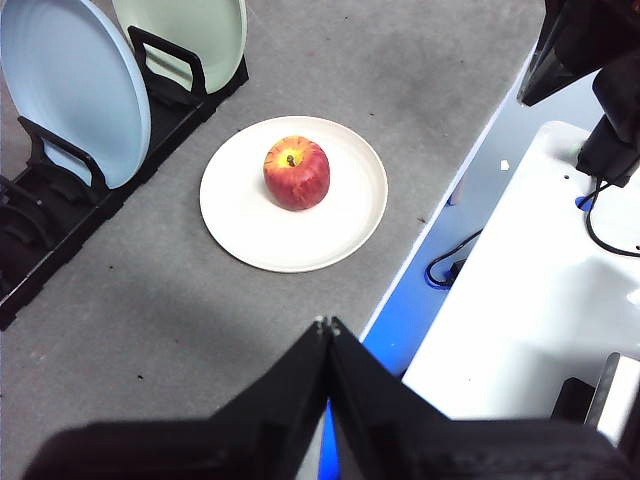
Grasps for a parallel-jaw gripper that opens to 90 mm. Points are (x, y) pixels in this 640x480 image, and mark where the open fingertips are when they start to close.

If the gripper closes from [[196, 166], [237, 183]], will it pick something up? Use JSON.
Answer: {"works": false, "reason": "blocked"}

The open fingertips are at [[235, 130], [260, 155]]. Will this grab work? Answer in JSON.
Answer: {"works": true}

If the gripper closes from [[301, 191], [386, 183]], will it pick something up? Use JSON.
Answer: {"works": false, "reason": "finger_hits_object"}

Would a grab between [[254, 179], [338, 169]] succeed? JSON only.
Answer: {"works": true}

